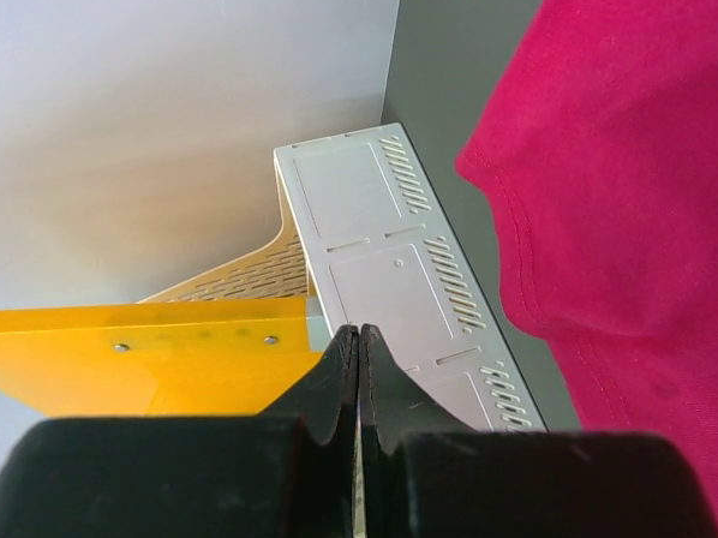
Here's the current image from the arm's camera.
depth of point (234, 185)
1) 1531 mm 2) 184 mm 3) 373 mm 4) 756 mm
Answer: 3) 373 mm
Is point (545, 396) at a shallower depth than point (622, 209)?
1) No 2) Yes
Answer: 1) No
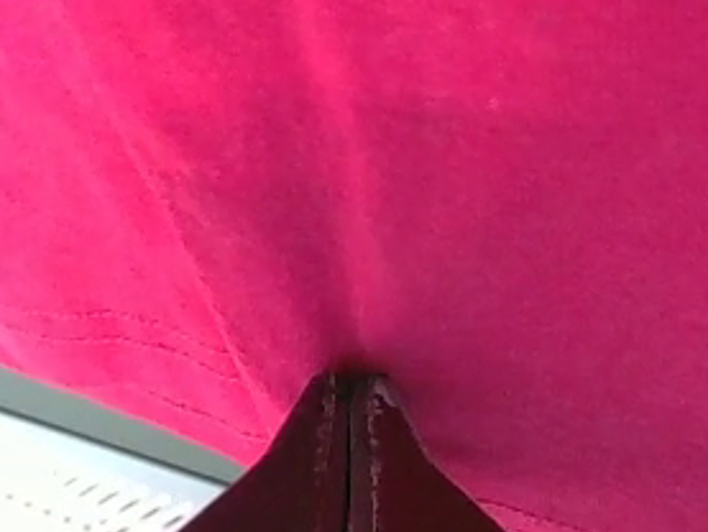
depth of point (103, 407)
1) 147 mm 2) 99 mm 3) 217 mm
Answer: 3) 217 mm
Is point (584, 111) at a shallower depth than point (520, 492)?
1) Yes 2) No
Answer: 1) Yes
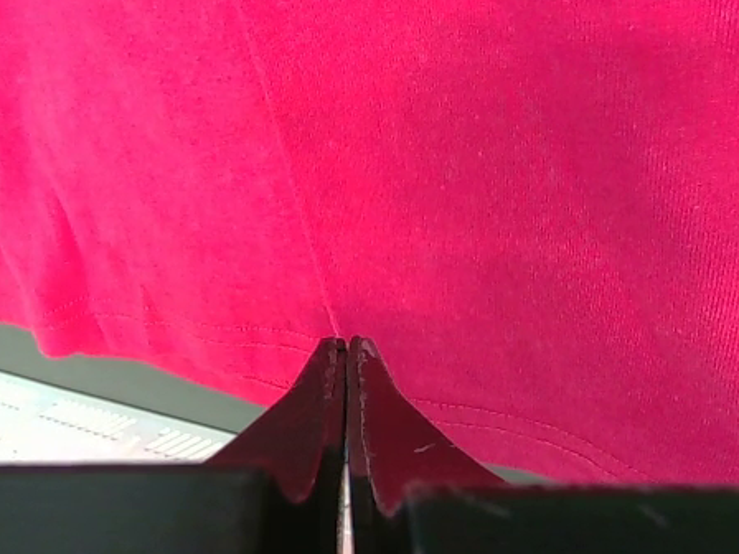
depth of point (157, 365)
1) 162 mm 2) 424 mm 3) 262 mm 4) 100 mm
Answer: 3) 262 mm
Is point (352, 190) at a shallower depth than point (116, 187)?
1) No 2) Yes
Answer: 2) Yes
